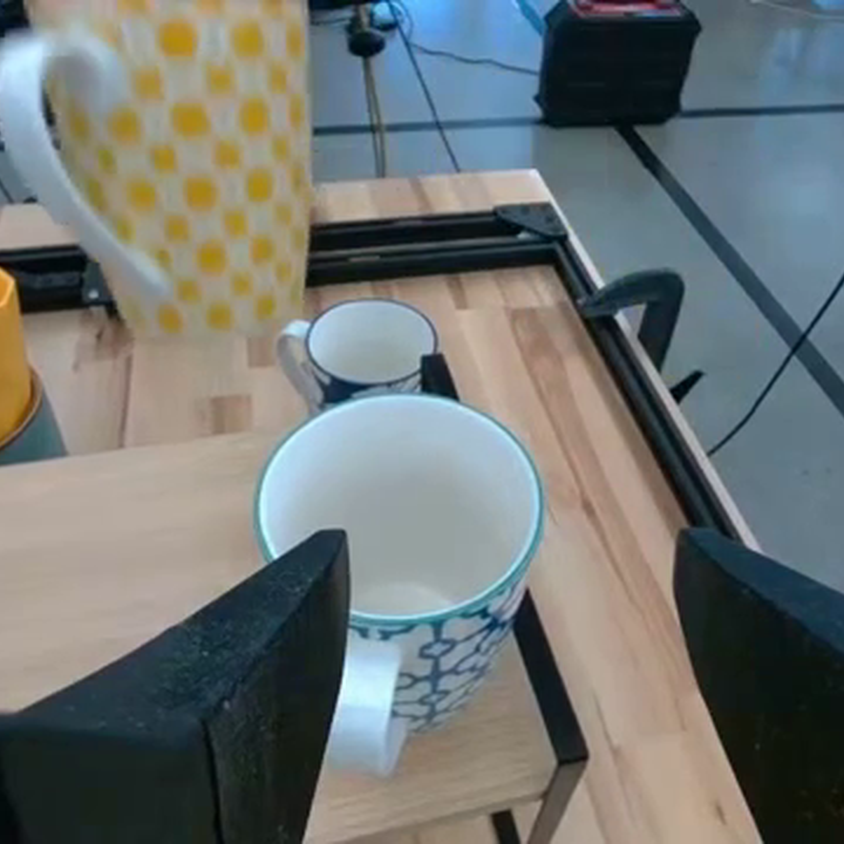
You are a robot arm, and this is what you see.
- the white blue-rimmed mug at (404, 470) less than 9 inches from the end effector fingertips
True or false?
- true
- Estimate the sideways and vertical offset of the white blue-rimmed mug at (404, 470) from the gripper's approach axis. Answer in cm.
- 2.6 centimeters left; 4.5 centimeters down
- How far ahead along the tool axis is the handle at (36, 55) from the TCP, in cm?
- approximately 11.1 centimeters
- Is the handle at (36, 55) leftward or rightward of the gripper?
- left
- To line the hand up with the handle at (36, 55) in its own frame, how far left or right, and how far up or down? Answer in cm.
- 11.3 centimeters left; 7.6 centimeters up
